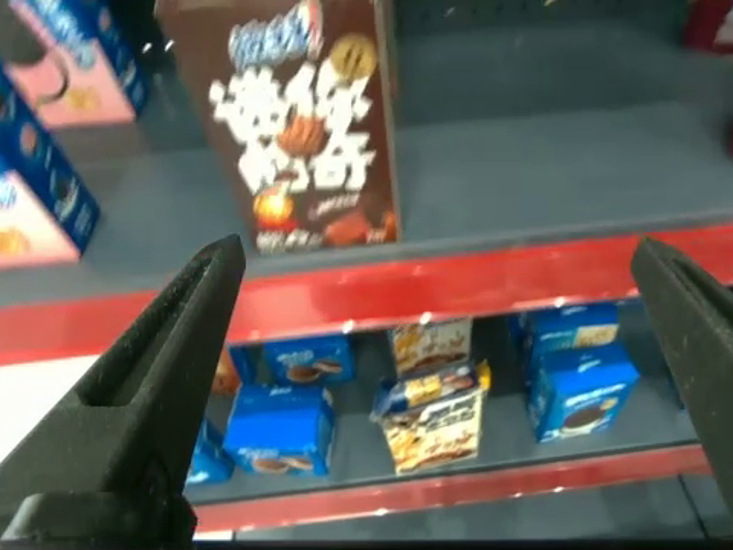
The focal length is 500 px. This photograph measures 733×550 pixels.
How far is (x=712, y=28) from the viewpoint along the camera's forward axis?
405 mm

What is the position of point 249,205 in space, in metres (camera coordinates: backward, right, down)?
(-0.279, -0.064, -0.038)

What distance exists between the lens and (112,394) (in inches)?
3.38

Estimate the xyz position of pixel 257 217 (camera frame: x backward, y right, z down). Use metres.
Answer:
(-0.286, -0.061, -0.032)

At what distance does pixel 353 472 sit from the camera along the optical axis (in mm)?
625

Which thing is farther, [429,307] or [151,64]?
[151,64]

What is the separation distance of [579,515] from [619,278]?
0.775m

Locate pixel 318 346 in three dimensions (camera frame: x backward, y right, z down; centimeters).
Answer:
(-65.1, -6.2, 9.2)

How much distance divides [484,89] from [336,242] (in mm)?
210

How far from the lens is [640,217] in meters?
0.295

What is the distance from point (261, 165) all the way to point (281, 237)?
5.2 centimetres

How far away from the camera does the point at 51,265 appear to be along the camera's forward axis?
0.327 m

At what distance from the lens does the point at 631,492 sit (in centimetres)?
90.5

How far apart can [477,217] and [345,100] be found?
0.121 m

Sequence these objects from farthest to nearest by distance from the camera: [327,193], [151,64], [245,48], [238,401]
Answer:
[238,401] → [151,64] → [327,193] → [245,48]

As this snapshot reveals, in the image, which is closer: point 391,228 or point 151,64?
point 391,228

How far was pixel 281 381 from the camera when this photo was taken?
2.284 feet

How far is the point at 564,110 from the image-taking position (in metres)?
0.379

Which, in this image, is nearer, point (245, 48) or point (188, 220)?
point (245, 48)

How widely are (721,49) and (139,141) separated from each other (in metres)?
0.493

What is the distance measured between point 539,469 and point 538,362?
0.143 metres

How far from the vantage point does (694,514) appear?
2.882 ft

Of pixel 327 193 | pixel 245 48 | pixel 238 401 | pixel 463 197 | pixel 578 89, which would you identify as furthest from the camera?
pixel 238 401
